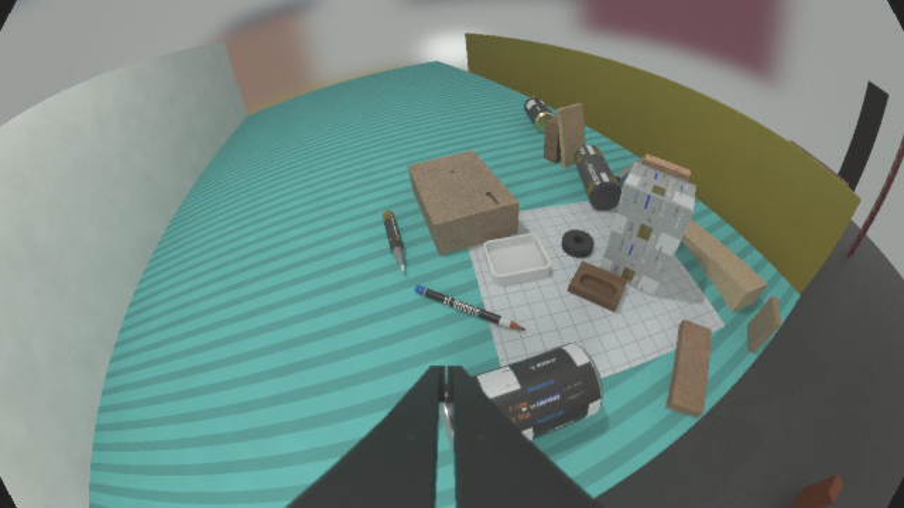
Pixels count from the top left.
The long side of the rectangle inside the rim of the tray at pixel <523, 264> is 6.5 cm.
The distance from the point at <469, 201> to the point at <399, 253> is 11.2 cm.
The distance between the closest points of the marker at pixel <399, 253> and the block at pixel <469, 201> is 4.1 cm.
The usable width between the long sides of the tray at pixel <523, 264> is 5.6 cm.
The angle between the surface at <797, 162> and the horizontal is 90 deg.
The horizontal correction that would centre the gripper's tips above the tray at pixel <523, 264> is 21.7 cm.
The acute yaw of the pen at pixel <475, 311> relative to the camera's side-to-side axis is 29 deg.
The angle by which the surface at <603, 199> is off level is 90 deg.
